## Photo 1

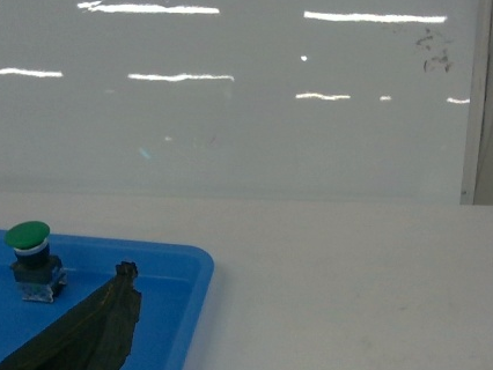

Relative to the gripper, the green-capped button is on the left.
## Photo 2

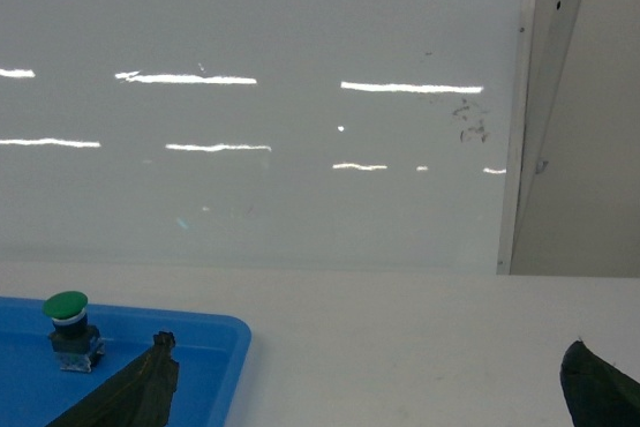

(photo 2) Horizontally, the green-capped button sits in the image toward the left.
